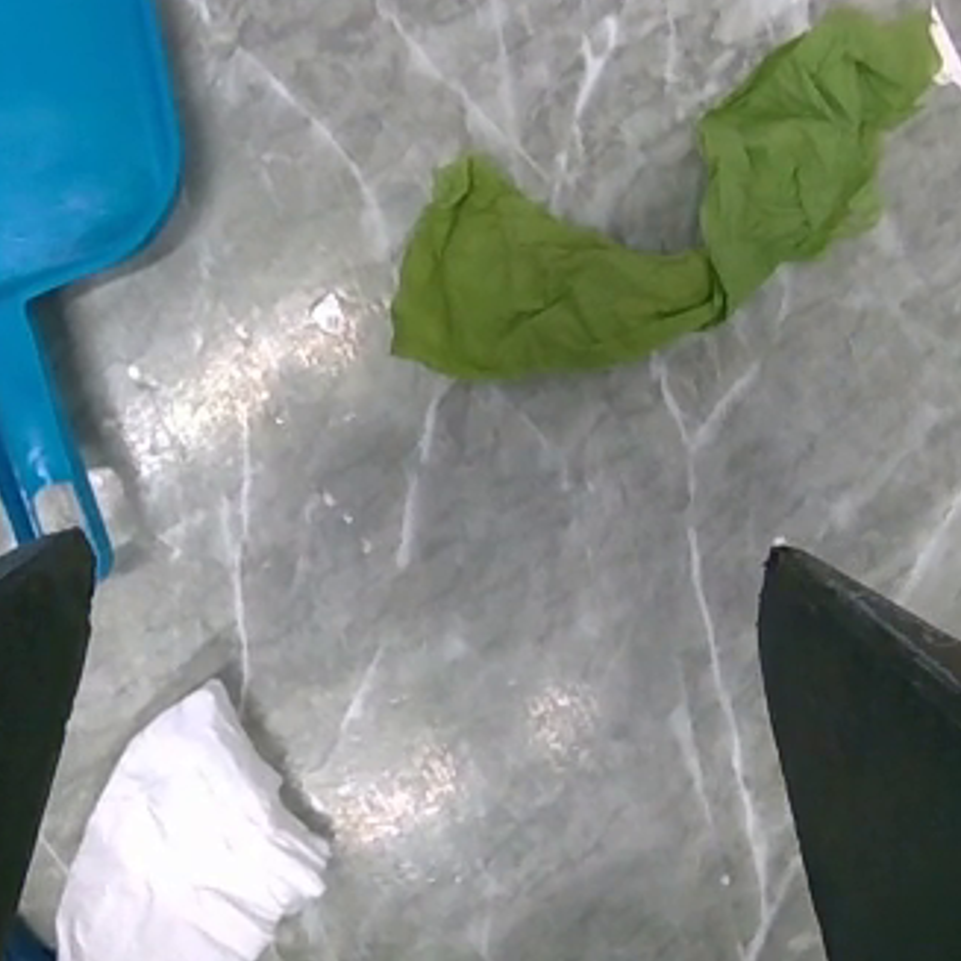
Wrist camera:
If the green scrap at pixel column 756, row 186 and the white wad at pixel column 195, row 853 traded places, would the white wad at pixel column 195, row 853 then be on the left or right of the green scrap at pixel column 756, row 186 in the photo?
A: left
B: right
B
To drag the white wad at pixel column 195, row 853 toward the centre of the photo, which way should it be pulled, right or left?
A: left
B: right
B
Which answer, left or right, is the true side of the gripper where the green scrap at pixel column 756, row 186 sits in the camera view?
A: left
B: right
B
